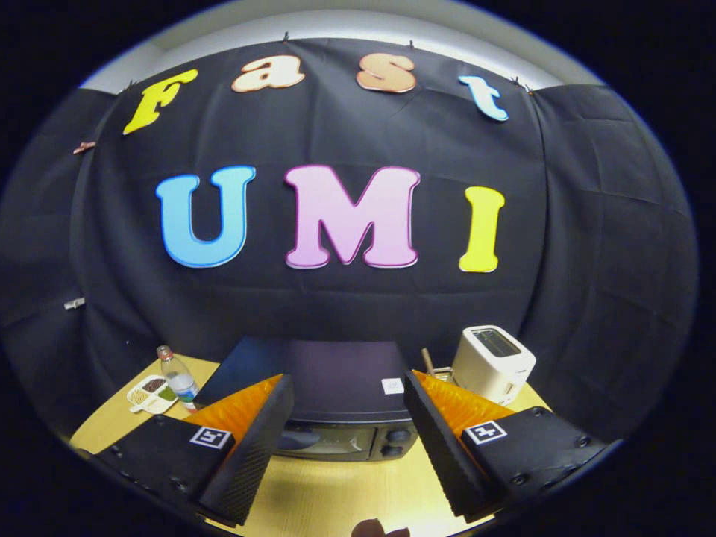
the oven at <342, 402> z distance from camera (centimeters)	27.4
the bottle at <177, 377> z distance from camera (centimeters)	33.2
the white toaster at <493, 363> z distance from camera (centimeters)	38.7
pixel <415, 454> z distance from camera (centimeters)	30.9
